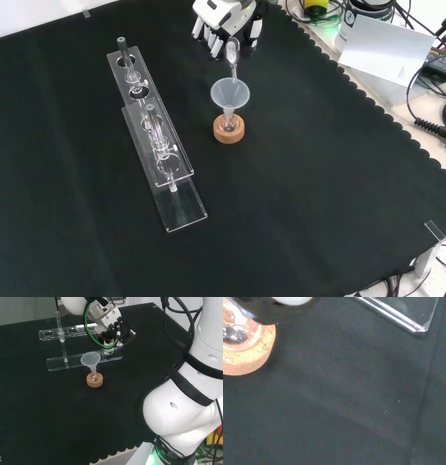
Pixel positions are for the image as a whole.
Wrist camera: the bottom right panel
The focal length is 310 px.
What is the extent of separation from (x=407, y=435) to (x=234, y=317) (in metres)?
0.221

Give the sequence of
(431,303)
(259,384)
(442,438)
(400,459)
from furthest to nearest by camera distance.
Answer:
(431,303) > (442,438) > (400,459) > (259,384)

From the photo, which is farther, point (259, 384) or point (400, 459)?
point (400, 459)

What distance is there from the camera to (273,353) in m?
0.326

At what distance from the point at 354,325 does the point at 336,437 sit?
141mm

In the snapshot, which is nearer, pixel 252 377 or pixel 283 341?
pixel 252 377

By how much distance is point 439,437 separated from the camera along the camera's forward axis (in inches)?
14.27

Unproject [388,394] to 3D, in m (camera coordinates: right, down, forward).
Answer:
(0.063, 0.016, 0.359)

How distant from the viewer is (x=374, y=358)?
370 millimetres

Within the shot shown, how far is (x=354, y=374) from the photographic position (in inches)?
13.88

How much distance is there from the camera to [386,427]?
343 millimetres

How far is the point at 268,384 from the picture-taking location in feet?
1.023

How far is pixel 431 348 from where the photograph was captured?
1.337 feet

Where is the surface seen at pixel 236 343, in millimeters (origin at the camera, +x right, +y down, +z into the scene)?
(-90, -35, 284)

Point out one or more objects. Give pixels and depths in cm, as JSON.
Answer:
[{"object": "flask", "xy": [233, 331], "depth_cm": 27.8}]

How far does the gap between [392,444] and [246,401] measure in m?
0.162

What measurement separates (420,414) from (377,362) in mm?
79

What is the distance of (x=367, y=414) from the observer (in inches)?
13.38
